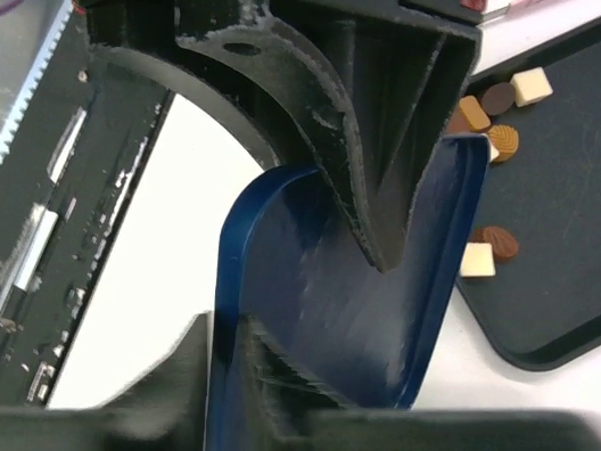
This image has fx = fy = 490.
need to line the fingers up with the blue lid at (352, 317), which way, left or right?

right

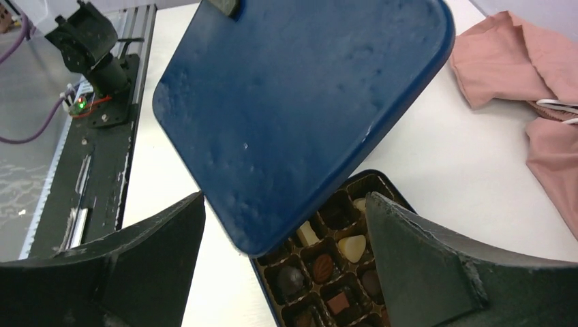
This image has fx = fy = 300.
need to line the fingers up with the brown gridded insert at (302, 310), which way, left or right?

right

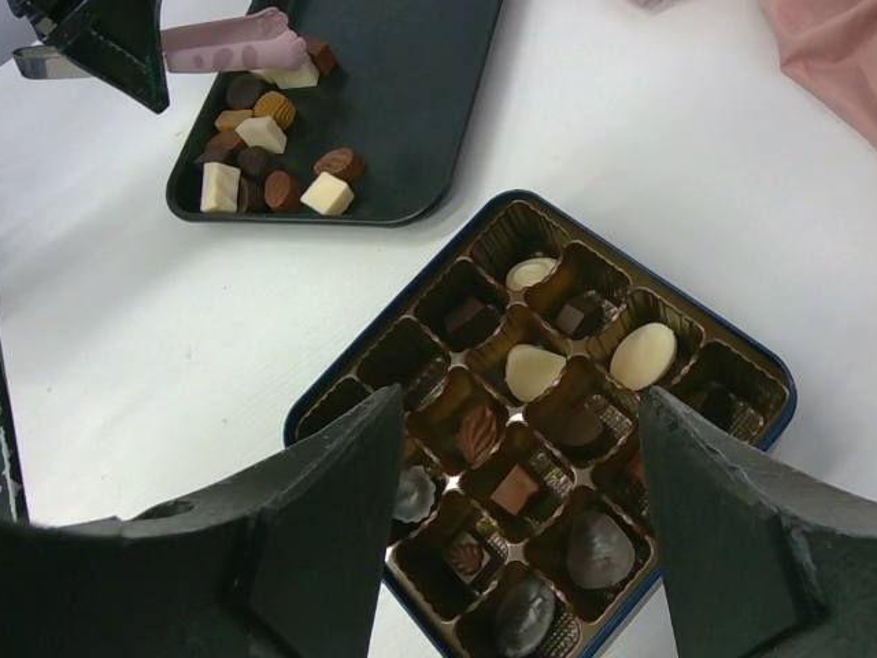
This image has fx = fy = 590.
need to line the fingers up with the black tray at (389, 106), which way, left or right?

left

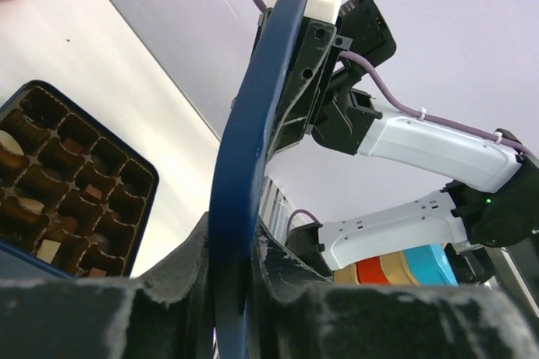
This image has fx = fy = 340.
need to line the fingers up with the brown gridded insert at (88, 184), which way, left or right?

left

